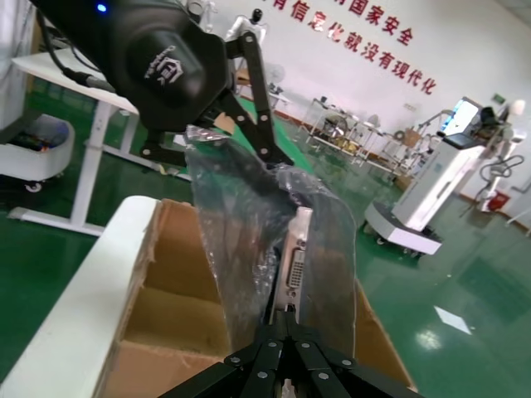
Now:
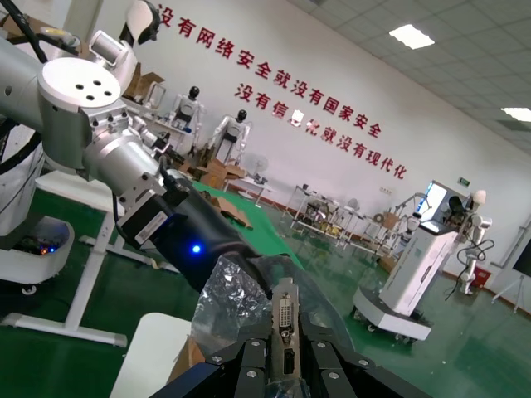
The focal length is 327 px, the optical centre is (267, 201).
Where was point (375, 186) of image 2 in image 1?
[399, 101]
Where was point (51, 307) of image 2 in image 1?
[57, 205]
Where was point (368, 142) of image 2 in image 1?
[397, 50]
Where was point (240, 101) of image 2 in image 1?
[255, 1]
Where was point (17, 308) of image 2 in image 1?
[23, 204]
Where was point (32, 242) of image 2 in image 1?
[31, 139]
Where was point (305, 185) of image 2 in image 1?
[324, 97]
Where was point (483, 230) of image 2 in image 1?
[514, 144]
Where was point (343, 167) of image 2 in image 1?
[366, 79]
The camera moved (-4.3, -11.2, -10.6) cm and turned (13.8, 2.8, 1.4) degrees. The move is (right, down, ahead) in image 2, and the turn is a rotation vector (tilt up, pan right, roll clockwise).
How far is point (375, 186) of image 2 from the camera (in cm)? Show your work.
Match in image 1: (399, 101)
Lens distortion: small
With the camera's turn undone = (399, 101) rotated by (-13.8, -2.8, -1.4) degrees = (374, 181)
Parallax in y = 181 - 186 = -5 px, too small to triangulate
Depth by eye: about 743.6 cm
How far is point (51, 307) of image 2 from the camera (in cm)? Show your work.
Match in image 1: (57, 205)
Lens distortion: small
With the camera's turn undone = (57, 205) rotated by (-13.8, -2.8, -1.4) degrees = (27, 293)
Parallax in x = 27 - 51 = -24 px
Pixels from centre = 27 - 267 = -240 px
Depth = (focal length * move right - pixels from centre * move ahead) / parallax = (327 * (-4.3) - (-240) * (-10.6)) / (-24) = (-1406.1 - 2544) / (-24) = -3950.1 / (-24) = 164.6 cm
